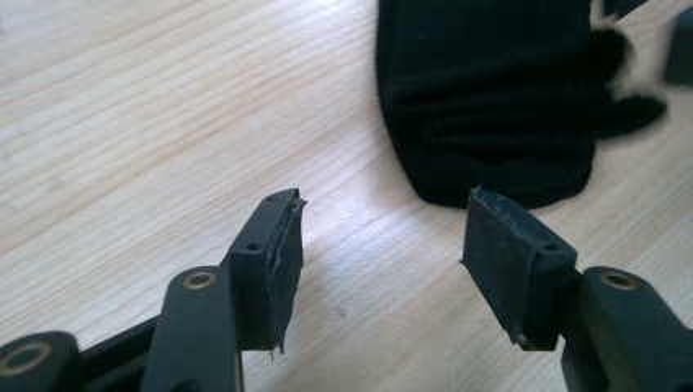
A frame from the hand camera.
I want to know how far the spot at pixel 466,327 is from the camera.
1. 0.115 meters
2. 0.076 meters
1. 0.115 meters
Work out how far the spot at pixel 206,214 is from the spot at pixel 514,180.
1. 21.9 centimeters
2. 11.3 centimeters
2. 11.3 centimeters
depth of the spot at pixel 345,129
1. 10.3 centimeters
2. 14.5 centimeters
2. 14.5 centimeters
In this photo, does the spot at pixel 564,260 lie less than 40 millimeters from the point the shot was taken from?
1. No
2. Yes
1. No
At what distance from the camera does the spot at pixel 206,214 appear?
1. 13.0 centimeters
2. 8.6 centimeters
1. 13.0 centimeters
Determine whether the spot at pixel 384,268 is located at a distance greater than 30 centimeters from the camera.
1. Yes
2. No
2. No
